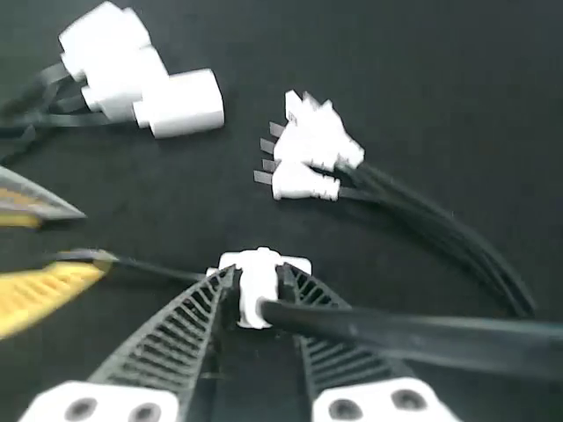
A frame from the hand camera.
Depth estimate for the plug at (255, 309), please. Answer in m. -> 0.12 metres
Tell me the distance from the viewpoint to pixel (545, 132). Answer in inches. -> 10 inches
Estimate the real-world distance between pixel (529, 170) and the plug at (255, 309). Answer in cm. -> 21 centimetres
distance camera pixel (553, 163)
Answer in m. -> 0.25 metres
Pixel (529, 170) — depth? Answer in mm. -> 248 millimetres
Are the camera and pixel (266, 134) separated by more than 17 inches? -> no
